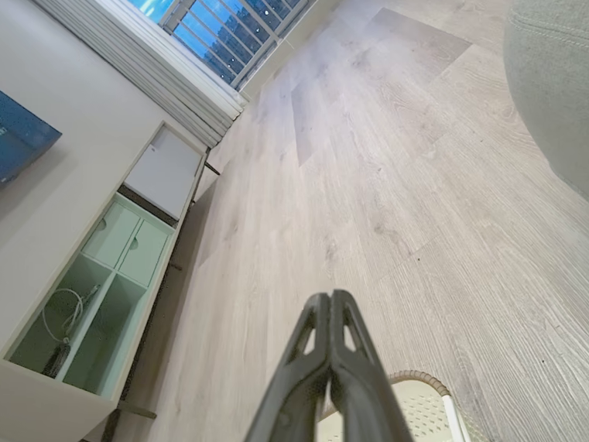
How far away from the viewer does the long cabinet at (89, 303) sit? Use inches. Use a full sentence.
The long cabinet at (89, 303) appears at a camera distance of 60.5 in.

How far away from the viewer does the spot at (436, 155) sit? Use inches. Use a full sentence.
The spot at (436, 155) appears at a camera distance of 38.5 in.

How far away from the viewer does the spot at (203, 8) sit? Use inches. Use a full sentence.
The spot at (203, 8) appears at a camera distance of 149.7 in.

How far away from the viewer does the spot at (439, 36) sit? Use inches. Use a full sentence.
The spot at (439, 36) appears at a camera distance of 55.2 in.

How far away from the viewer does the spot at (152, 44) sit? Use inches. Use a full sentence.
The spot at (152, 44) appears at a camera distance of 138.8 in.

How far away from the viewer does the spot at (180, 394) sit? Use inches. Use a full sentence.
The spot at (180, 394) appears at a camera distance of 51.7 in.

